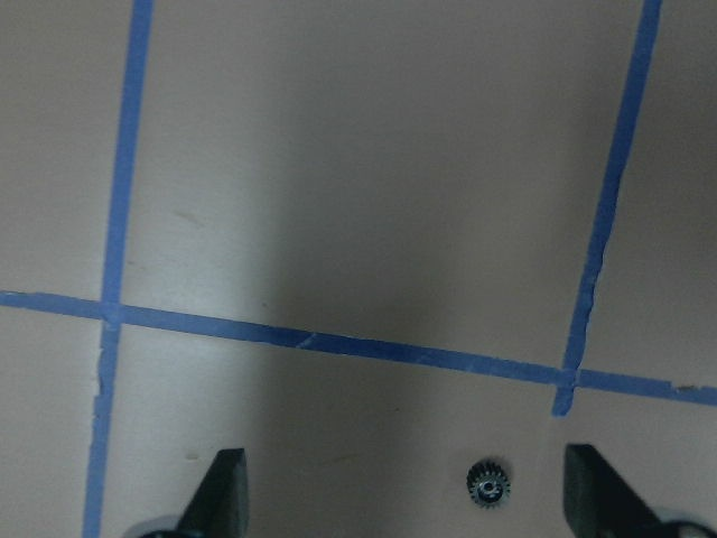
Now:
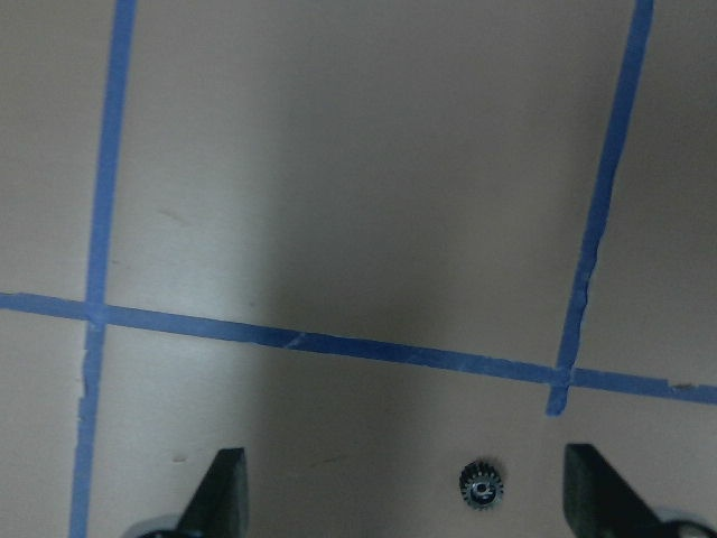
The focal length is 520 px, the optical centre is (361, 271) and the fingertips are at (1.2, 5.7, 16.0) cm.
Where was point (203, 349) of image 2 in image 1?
[217, 348]
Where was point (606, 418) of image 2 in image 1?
[611, 419]
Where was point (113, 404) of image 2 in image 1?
[127, 401]
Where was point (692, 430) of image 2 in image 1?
[694, 431]
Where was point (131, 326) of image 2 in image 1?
[146, 326]
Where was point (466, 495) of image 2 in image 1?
[473, 493]
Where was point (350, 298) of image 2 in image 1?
[360, 301]
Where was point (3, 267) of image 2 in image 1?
[25, 267]
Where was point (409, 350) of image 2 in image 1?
[418, 350]
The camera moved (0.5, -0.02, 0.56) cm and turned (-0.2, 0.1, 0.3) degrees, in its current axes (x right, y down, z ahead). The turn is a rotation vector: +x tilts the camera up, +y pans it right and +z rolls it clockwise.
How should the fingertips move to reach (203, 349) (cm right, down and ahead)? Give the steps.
Match in image 1: (217, 348)
Lens distortion: small
With the camera's turn undone = (217, 348) rotated by (0.2, -0.1, -0.3) degrees = (216, 347)
Parallax in x = 216 - 203 = 13 px
Pixels from centre = 216 - 361 = -145 px
Depth = (focal length * move right - pixels from centre * move ahead) / parallax = (520 * 0.5 - (-145) * 0.56) / 13 = (260 - (-81.2)) / 13 = 341.2 / 13 = 26.2 cm
Right of the camera = (x - centre x) * depth / focal length = (203 - 361) * 26.2 / 520 = -8.0 cm
Down from the camera = (y - centre y) * depth / focal length = (349 - 271) * 26.2 / 520 = 3.9 cm
From the fingertips = (right, down, depth) - fingertips = (-8.0, 3.9, 26.2) - (1.2, 5.7, 16.0) = (-9.2, -1.8, 10.2) cm
Between the fingers? no
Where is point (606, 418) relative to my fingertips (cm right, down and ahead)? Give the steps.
Match in image 1: (611, 419)
Lens distortion: small
With the camera's turn undone = (611, 419) rotated by (0.2, -0.1, -0.3) degrees = (610, 416)
Parallax in x = 610 - 606 = 4 px, too small to triangulate
Depth by eye: about 27.2 cm
Right of the camera = (x - centre x) * depth / focal length = (606 - 361) * 27.2 / 520 = 12.8 cm
Down from the camera = (y - centre y) * depth / focal length = (418 - 271) * 27.2 / 520 = 7.7 cm
From the fingertips = (right, down, depth) - fingertips = (12.8, 7.7, 27.2) - (1.2, 5.7, 16.0) = (11.6, 2.0, 11.2) cm
Between the fingers? no
